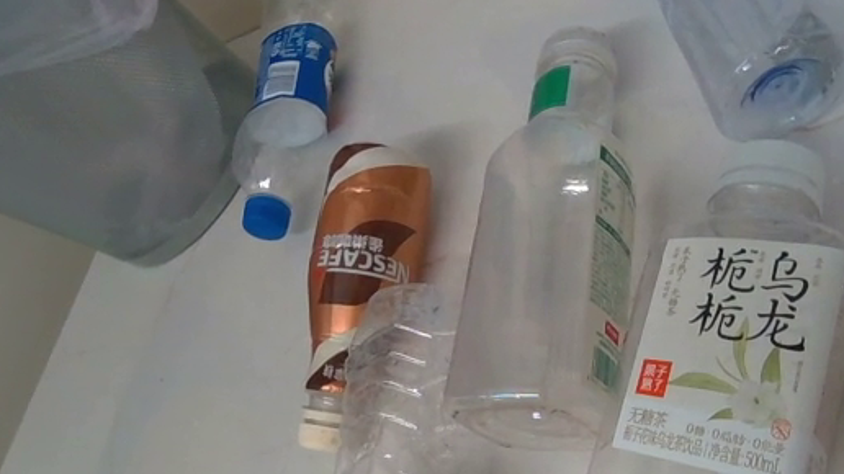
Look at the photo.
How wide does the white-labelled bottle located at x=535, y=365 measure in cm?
6.4 centimetres
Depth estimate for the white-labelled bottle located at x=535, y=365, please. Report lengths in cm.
22.7 centimetres
